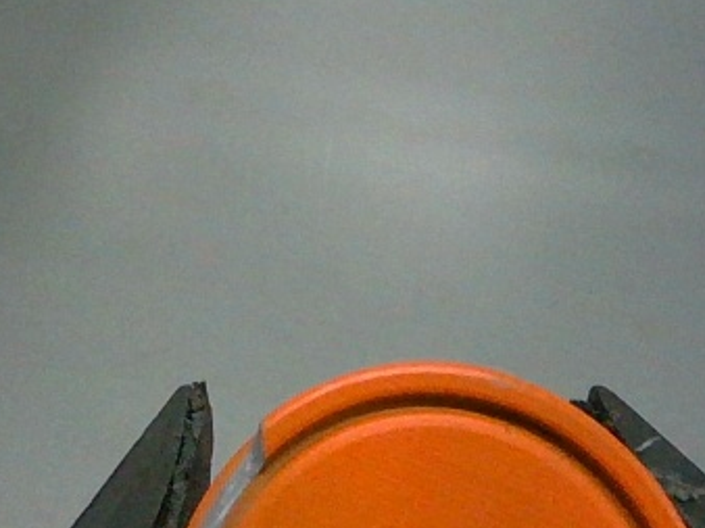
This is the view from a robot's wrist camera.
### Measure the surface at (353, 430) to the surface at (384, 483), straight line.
0.2 inches.

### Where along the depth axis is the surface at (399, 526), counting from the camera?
2.8 inches.

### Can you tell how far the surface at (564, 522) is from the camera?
2.8 inches.

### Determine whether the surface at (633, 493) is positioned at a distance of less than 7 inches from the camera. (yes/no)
Yes.

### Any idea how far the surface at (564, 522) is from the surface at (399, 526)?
0.5 inches.

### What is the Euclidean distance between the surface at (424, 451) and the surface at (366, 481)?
0.2 inches.

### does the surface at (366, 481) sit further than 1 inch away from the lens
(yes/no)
Yes.

